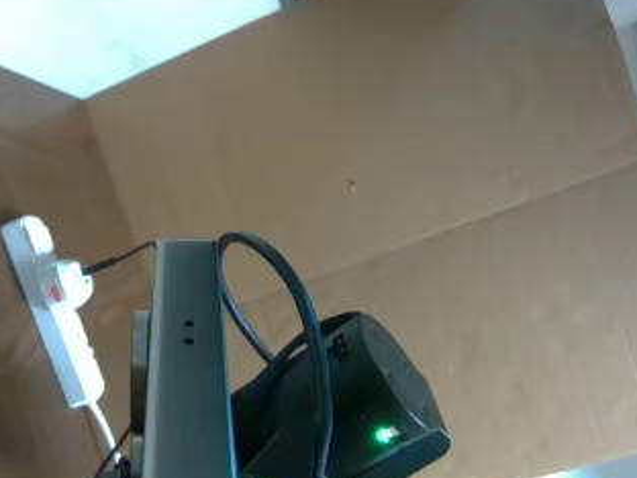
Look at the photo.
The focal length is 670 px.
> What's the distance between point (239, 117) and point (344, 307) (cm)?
About 34.1 cm, straight-line.
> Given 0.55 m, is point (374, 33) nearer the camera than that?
No
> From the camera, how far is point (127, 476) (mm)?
Roughly 85 mm.
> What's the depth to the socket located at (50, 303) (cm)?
The depth is 64.3 cm.
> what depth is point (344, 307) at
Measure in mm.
It's 1062 mm away.
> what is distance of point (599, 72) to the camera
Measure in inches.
I'd estimate 40.6 in.
